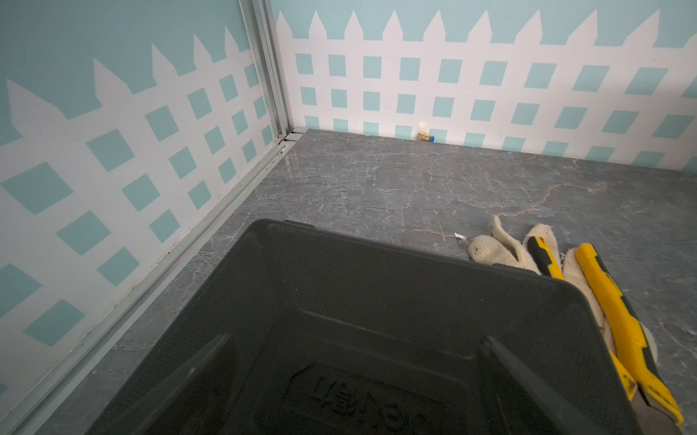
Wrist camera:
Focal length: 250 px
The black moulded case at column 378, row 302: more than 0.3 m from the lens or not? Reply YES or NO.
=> NO
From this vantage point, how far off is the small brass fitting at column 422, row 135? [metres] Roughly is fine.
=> Depth: 0.42 m.
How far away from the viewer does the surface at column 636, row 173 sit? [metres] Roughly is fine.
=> 0.32 m or so.
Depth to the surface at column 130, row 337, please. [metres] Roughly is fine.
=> Estimated at 0.20 m.
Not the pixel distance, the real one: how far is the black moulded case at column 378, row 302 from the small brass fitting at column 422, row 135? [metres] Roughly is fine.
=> 0.35 m
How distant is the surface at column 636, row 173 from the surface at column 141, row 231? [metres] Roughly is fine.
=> Estimated: 0.62 m.
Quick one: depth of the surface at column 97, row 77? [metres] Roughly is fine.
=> Maybe 0.23 m.
